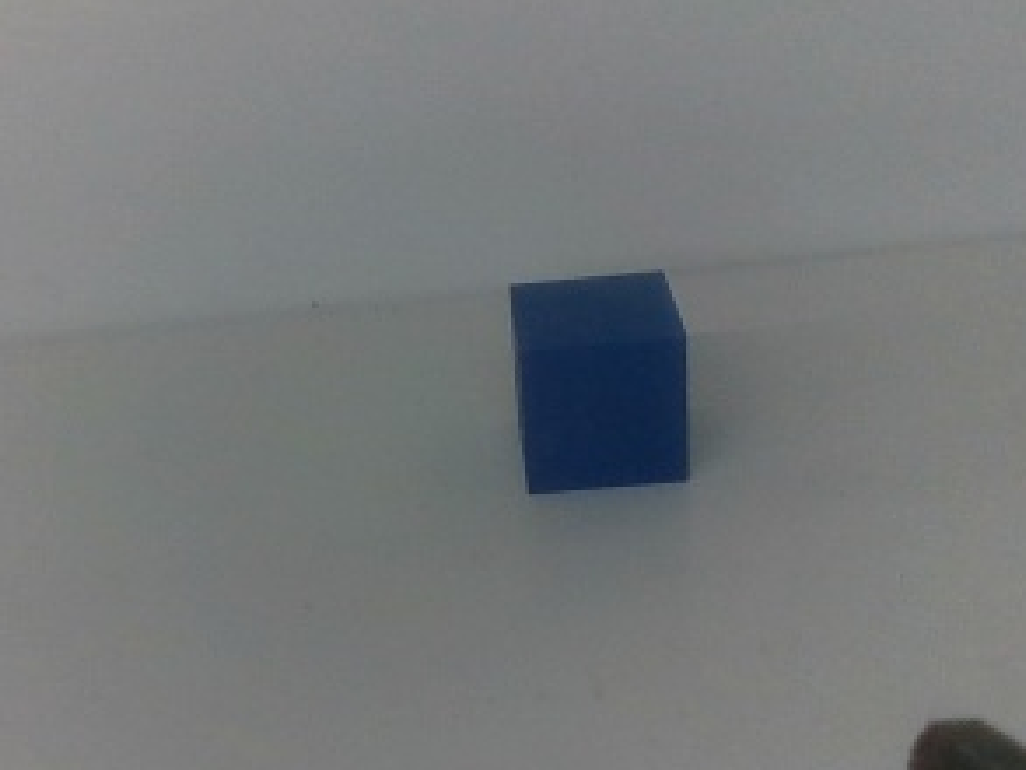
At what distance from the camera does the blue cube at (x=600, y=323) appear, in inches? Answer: 19.4 inches
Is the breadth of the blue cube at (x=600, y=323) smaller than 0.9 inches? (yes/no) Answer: no
